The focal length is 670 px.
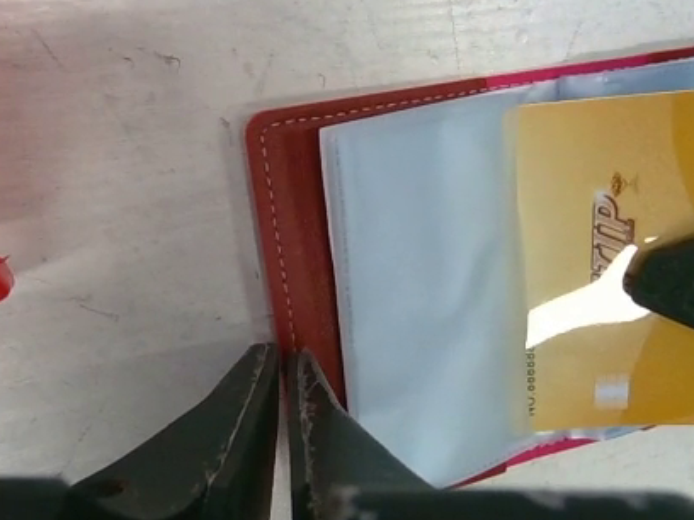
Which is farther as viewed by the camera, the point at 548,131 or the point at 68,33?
the point at 548,131

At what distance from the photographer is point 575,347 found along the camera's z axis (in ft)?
0.564

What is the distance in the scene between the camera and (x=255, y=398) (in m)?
0.115

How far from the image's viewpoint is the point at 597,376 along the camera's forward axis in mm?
174

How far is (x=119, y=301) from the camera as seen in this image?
5.44 inches

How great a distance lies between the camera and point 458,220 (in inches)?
6.22

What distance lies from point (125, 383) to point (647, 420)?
132 mm

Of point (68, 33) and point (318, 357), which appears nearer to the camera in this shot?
point (68, 33)

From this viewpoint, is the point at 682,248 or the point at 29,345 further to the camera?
the point at 682,248

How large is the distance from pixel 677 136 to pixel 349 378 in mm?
93

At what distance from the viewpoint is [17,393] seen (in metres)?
0.134

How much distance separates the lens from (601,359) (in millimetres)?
173

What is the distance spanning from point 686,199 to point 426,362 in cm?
7.2

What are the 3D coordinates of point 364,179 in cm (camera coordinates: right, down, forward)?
(0.4, -1.8, 14.9)

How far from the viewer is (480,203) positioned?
159 millimetres

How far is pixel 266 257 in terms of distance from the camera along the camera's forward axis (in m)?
0.147

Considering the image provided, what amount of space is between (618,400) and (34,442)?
0.143 metres

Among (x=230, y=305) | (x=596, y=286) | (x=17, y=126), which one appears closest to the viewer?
(x=17, y=126)

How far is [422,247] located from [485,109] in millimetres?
34

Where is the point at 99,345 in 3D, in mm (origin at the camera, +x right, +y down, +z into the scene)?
(-53, 18, 139)

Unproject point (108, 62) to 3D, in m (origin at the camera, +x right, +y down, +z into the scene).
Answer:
(-0.046, -0.038, 0.128)

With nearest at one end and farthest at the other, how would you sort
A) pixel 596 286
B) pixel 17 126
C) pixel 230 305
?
pixel 17 126, pixel 230 305, pixel 596 286
